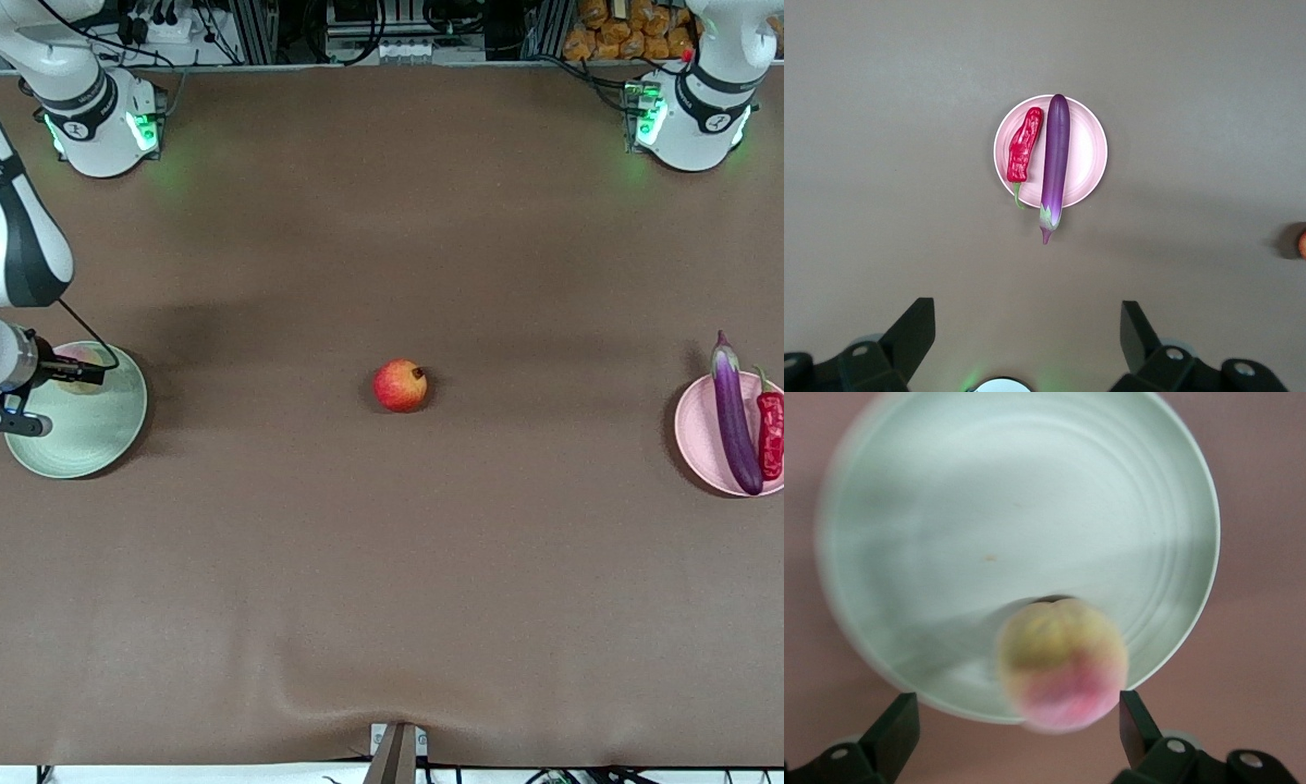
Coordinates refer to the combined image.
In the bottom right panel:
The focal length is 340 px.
Q1. How far is the peach located at (1061, 665) from the end of the gripper fingers (cm)?
A1. 3.1 centimeters.

Q2. Where does the pale green plate located at (978, 494) sit, left or right, with respect to the gripper?
A2. Left.

Q3. Moving forward 7.4 centimeters along where it's aimed, does the hand stay short of the pale green plate located at (978, 494)? Answer yes or no.
A3. No.

Q4. Please tell me how far I should go up or down in the gripper frame to center on the pale green plate located at (978, 494). In cm, please.
A4. Up: 10.1 centimeters.

